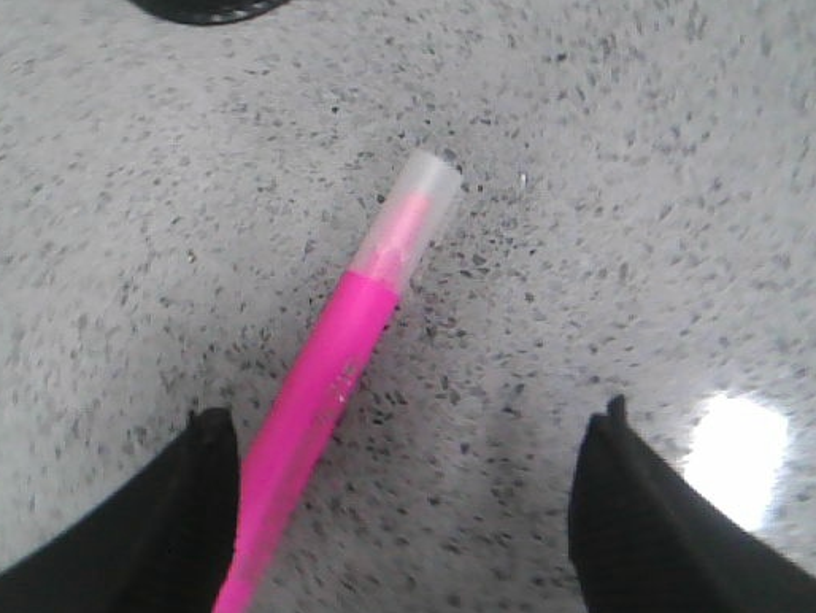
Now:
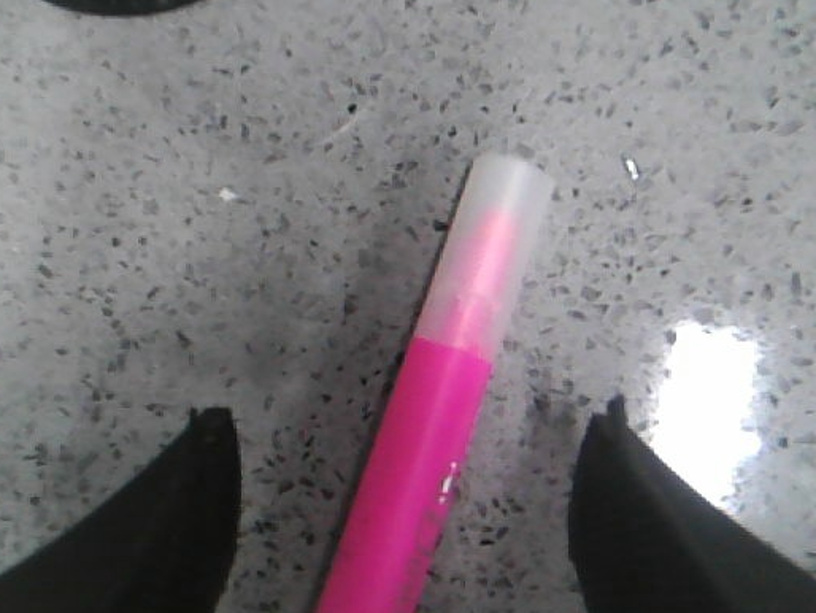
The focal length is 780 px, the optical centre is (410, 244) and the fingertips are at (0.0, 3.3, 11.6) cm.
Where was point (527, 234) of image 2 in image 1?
[436, 210]
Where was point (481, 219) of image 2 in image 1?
[403, 195]
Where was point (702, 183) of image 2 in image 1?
[569, 192]
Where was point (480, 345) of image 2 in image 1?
[388, 280]
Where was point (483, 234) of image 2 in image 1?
[403, 205]
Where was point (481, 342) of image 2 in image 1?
[390, 278]
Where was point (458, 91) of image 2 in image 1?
[411, 106]
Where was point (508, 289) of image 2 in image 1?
[416, 246]
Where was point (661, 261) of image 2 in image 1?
[531, 243]
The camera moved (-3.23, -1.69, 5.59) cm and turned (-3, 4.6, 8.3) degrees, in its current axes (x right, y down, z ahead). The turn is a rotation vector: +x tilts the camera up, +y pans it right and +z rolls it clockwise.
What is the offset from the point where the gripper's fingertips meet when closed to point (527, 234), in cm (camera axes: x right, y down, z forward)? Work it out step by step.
Same point in image 1: (436, 210)
Lens distortion: small
Without the rotation = (436, 210) rotated by (3, -4.6, -8.3) degrees = (365, 170)
Disparity in x = 365 − 527 = -162 px
Pixels from centre = 365 − 410 = -45 px
Depth = (focal length × move right − pixels from centre × move ahead) ÷ disparity = (780 × (-3.23) − (-45) × 5.59) ÷ (-162) = (-2519.4 − (-251.55)) ÷ (-162) = -2267.85 ÷ (-162) = 14.0 cm
Right of the camera = (x − centre x) × depth ÷ focal length = (527 − 410) × 14.0 ÷ 780 = 2.1 cm
Down from the camera = (y − centre y) × depth ÷ focal length = (234 − 244) × 14.0 ÷ 780 = -0.2 cm
Offset = (right, down, depth) − fingertips = (2.1, -0.2, 14.0) − (0.0, 3.3, 11.6) = (2.1, -3.5, 2.4) cm
If I closed now, would that point be between the fingertips? no
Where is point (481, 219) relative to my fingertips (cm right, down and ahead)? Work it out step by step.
Same point in image 1: (403, 195)
Lens distortion: small
Without the rotation = (403, 195) rotated by (3, -4.6, -8.3) degrees = (330, 160)
Disparity in x = 330 − 481 = -151 px
Pixels from centre = 330 − 410 = -80 px
Depth = (focal length × move right − pixels from centre × move ahead) ÷ disparity = (780 × (-3.23) − (-80) × 5.59) ÷ (-151) = (-2519.4 − (-447.2)) ÷ (-151) = -2072.2 ÷ (-151) = 13.7 cm
Right of the camera = (x − centre x) × depth ÷ focal length = (481 − 410) × 13.7 ÷ 780 = 1.2 cm
Down from the camera = (y − centre y) × depth ÷ focal length = (219 − 244) × 13.7 ÷ 780 = -0.4 cm
Offset = (right, down, depth) − fingertips = (1.2, -0.4, 13.7) − (0.0, 3.3, 11.6) = (1.2, -3.7, 2.1) cm
If I closed now, would that point be between the fingertips? no
